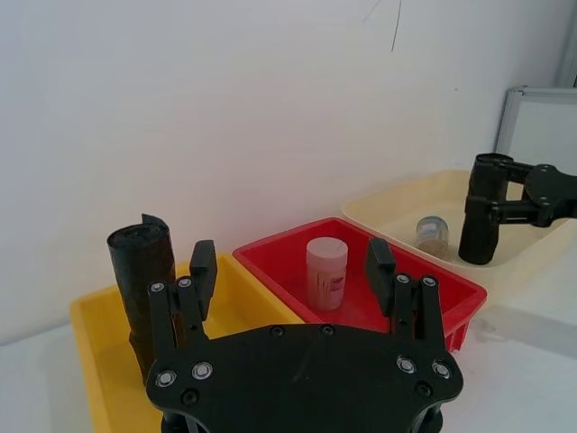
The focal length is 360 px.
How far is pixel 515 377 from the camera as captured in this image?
1.147ft

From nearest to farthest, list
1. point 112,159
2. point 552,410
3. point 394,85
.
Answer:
point 552,410 → point 112,159 → point 394,85

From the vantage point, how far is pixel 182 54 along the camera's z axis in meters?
0.421

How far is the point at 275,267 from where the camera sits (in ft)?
1.598

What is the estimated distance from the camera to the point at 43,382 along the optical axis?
1.164ft

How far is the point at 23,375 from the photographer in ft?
1.190

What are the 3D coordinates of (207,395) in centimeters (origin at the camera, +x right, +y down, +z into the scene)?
(-2.2, 4.8, 9.6)

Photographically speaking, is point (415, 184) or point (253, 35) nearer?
point (253, 35)

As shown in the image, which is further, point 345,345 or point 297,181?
point 297,181

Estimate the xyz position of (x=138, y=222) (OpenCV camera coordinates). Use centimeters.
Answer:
(-19.3, 0.2, 45.5)

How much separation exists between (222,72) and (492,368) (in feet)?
1.509

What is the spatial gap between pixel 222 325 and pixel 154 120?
0.851ft

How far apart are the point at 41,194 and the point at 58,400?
0.700 feet

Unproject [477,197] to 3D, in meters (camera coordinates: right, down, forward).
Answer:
(0.238, -0.030, 0.447)

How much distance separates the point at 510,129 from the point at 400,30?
0.450m

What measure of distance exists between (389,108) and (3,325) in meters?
0.650

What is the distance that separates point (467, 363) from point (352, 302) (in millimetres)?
144

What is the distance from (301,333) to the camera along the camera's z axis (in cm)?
11.4

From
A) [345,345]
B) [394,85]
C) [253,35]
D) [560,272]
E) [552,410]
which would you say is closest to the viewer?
[345,345]

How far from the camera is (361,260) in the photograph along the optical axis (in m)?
0.497

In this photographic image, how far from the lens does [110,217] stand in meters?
0.435

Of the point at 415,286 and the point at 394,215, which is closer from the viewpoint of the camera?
the point at 415,286

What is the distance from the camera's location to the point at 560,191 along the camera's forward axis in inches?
13.85
